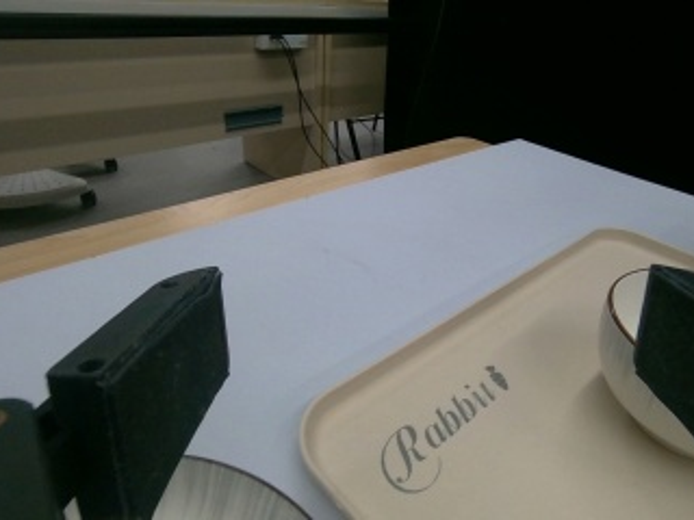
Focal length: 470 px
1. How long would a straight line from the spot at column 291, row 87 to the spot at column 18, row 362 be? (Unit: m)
1.420 m
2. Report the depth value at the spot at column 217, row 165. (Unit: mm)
2125 mm
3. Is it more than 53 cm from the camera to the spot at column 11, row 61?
Yep
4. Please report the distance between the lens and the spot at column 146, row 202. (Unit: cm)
178.9 cm
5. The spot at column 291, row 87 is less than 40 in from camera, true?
Nope
